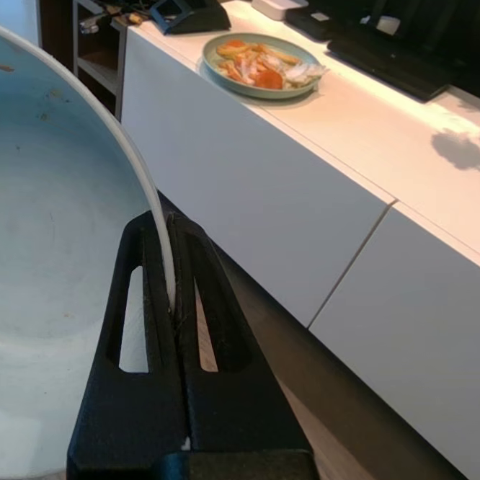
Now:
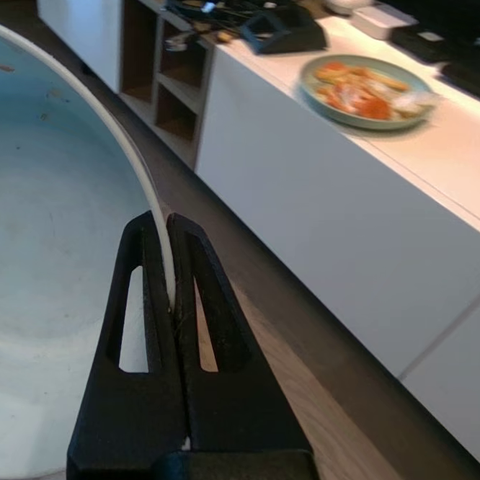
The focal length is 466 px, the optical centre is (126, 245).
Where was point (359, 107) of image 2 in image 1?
[255, 79]
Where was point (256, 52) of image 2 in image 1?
[164, 32]
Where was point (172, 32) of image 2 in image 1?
[85, 15]
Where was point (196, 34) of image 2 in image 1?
[108, 17]
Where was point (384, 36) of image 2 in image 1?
[281, 17]
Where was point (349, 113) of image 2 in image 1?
[247, 84]
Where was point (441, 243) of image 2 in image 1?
[330, 198]
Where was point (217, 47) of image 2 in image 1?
[128, 29]
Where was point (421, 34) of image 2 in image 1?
[313, 15]
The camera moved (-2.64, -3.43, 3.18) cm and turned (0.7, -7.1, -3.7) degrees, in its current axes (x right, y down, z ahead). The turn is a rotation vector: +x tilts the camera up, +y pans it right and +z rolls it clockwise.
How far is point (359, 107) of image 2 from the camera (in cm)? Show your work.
Match in image 1: (255, 79)
Lens distortion: small
Without the rotation = (255, 79) rotated by (-0.7, 7.1, 3.7) degrees = (330, 89)
Parallax in x = 330 − 359 = -29 px
Pixels from centre = 330 − 126 = 204 px
Depth = (focal length × move right − pixels from centre × move ahead) / parallax = (466 × (-2.64) − 204 × 3.18) / (-29) = (-1230.24 − 648.72) / (-29) = -1878.96 / (-29) = 64.8 cm
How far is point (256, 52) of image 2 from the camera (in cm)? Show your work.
Match in image 1: (164, 32)
Lens distortion: small
Without the rotation = (164, 32) rotated by (-0.7, 7.1, 3.7) degrees = (236, 40)
Parallax in x = 236 − 256 = -20 px
Pixels from centre = 236 − 126 = 110 px
Depth = (focal length × move right − pixels from centre × move ahead) / parallax = (466 × (-2.64) − 110 × 3.18) / (-20) = (-1230.24 − 349.8) / (-20) = -1580.04 / (-20) = 79.0 cm
